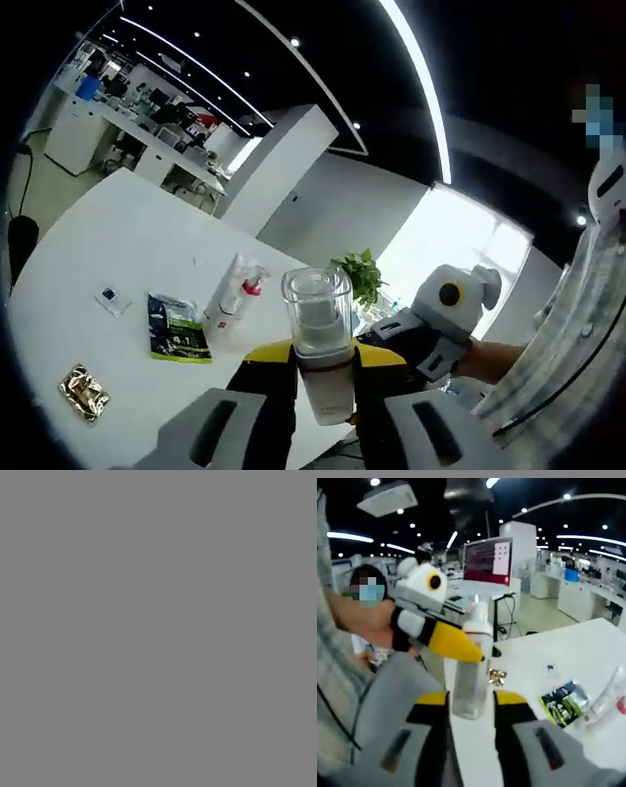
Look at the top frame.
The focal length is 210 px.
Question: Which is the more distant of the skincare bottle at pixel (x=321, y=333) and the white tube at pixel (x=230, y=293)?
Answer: the white tube

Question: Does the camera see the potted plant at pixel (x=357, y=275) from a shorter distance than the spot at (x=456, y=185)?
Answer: yep

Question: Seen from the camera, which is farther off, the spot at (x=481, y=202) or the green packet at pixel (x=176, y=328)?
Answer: the spot at (x=481, y=202)

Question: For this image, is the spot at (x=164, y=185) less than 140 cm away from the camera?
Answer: nope

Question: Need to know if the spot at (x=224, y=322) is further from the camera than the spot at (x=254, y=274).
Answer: nope

